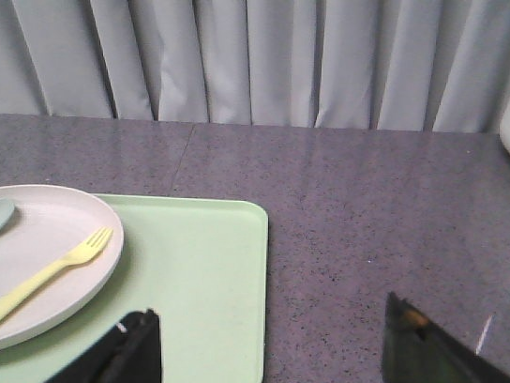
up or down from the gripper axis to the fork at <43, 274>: down
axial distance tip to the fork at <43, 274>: 28.0cm
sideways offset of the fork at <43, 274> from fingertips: left 20.4cm
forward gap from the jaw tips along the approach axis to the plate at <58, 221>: 36.4cm
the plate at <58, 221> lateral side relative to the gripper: left
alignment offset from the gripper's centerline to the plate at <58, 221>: left 22.2cm, then down 11.0cm
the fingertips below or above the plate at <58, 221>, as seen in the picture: below
